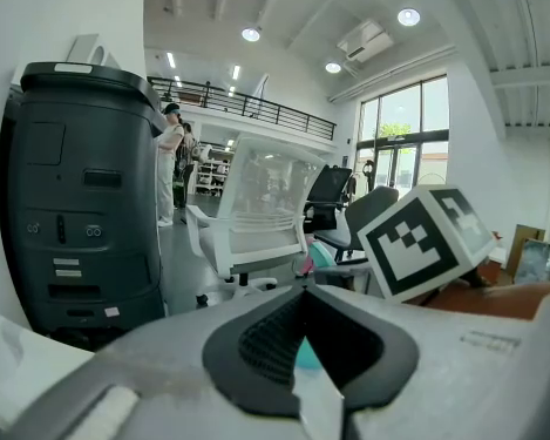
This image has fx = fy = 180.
Tell me the distance between the camera and pixel x=167, y=193. (in m) Depth: 2.07m.
So how far away from us is pixel x=141, y=188 in this picture in m? Depth: 0.53m.
What's nearer the camera in this picture, pixel x=395, y=60 or pixel x=359, y=161? pixel x=395, y=60
